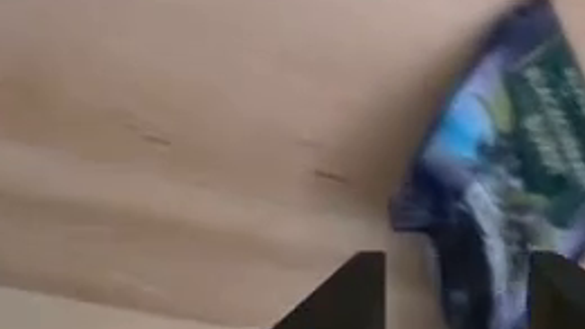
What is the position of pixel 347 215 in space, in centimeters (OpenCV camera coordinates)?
(1.2, 1.1, 15.3)

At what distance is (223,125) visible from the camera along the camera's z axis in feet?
0.464

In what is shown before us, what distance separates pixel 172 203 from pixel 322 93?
0.037 metres

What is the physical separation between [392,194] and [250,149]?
1.31 inches

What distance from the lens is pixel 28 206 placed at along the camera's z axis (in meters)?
0.130

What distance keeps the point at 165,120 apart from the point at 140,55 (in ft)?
0.041

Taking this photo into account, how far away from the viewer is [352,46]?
151 mm

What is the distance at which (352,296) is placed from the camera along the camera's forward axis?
0.285 feet

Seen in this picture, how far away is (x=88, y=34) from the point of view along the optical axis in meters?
0.132

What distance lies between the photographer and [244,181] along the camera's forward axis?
14.4 cm

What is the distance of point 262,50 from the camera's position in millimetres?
144

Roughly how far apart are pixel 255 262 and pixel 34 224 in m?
0.040

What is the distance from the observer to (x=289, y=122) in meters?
0.146

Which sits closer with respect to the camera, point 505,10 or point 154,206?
point 154,206

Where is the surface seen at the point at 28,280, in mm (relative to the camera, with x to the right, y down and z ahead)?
(-44, 20, 130)

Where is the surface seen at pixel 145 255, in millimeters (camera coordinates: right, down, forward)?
(-26, 17, 138)

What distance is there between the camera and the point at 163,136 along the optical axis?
0.138 m

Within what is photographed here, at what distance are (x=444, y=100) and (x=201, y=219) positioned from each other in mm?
60

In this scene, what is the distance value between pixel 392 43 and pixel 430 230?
4.1 centimetres
